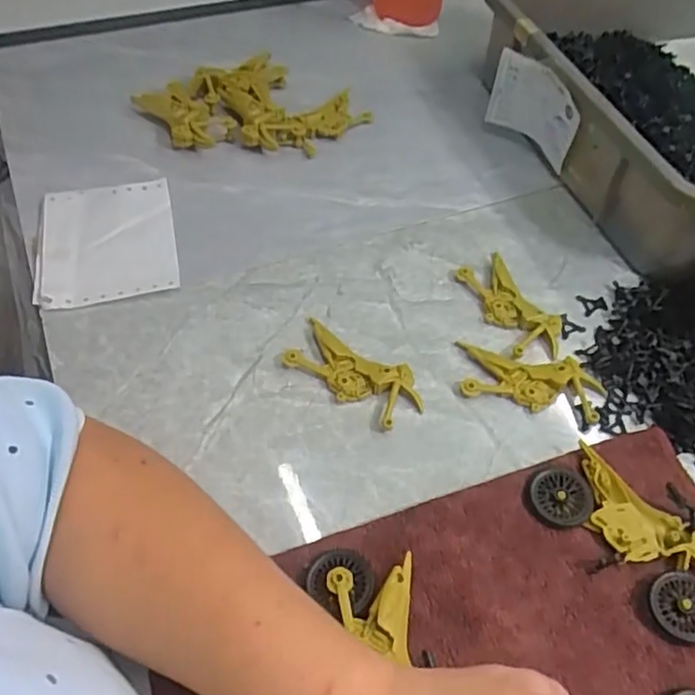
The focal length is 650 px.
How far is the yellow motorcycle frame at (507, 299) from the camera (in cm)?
50.2
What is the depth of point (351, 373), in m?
0.453
